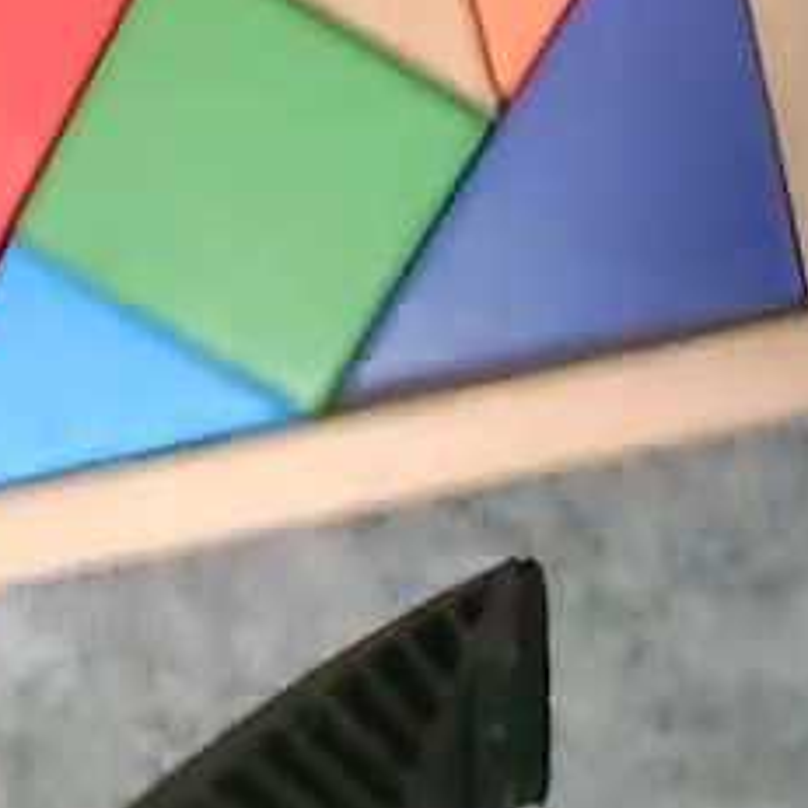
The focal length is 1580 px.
The dark blue triangle at (606, 187): which way does the green square have to move to get there, right or left? right
With the small light-blue triangle at (64, 400) as the fixed target, is the dark blue triangle at (606, 187) moved down or up in the image? down
Looking at the gripper camera image, is the green square narrower than 0.02 m? Return a boolean. false
Toward which side of the frame must the dark blue triangle at (606, 187) be moved to get to the small light-blue triangle at (64, 400)? Say left or right. left
Determine whether the small light-blue triangle at (64, 400) is down or up from the green square in the image. down
